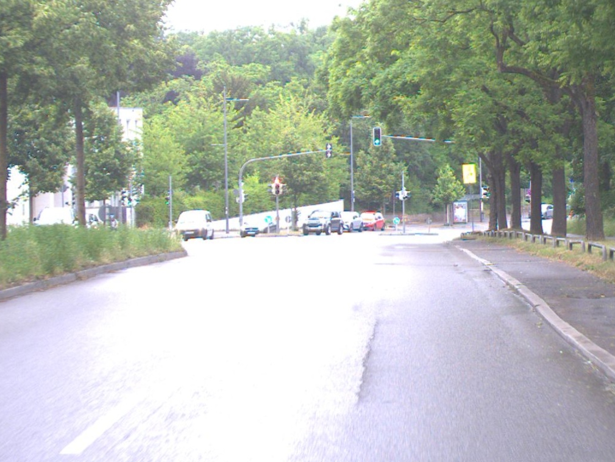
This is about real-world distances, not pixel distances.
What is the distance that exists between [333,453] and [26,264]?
18032mm

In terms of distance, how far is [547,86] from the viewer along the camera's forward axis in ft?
198

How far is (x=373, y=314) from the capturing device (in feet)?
72.5

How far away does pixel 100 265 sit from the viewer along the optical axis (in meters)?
32.4

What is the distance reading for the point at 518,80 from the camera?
195ft

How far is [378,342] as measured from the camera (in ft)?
60.5

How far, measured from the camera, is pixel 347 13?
61248 mm

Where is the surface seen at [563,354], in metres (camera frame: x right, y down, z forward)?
(2.11, 1.02, 17.19)

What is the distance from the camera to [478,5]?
2003 inches

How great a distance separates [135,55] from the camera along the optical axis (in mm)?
35213

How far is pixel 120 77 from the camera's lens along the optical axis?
3570 centimetres

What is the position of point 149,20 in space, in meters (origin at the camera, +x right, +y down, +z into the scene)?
(-2.56, -3.39, 33.89)

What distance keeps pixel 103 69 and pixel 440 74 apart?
2572cm

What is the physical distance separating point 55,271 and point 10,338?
9952 millimetres

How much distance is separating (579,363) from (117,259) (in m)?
19.9

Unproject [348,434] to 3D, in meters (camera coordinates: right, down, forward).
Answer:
(0.23, 1.14, 11.79)
